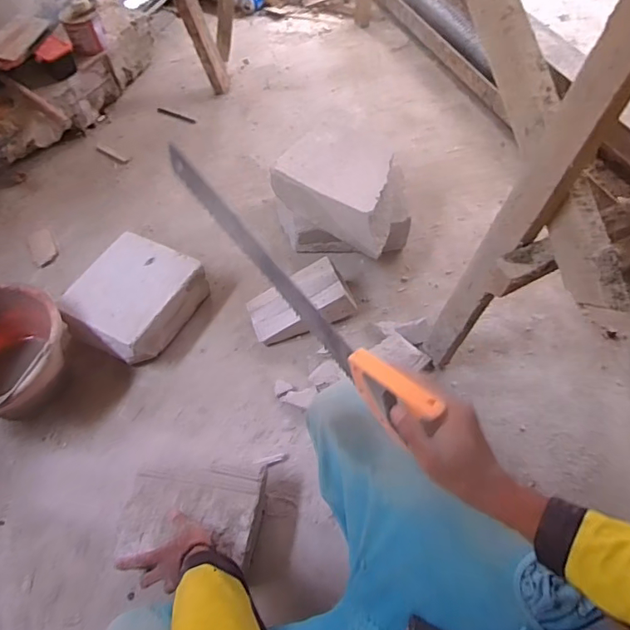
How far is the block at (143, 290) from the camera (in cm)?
100.9
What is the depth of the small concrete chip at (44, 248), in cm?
115.9
